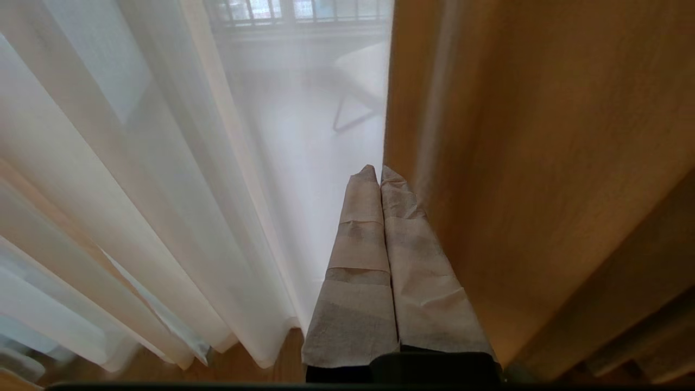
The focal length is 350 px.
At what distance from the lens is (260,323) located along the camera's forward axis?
1002 mm

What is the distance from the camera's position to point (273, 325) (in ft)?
3.501

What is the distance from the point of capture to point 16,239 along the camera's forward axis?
559mm

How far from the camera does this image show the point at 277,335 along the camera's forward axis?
109.7cm

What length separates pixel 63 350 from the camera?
1.094m

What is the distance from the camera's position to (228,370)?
3.522 ft

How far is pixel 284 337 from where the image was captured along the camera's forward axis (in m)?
1.131

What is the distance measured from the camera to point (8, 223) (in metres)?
0.539

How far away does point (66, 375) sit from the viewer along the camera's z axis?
1.102 metres
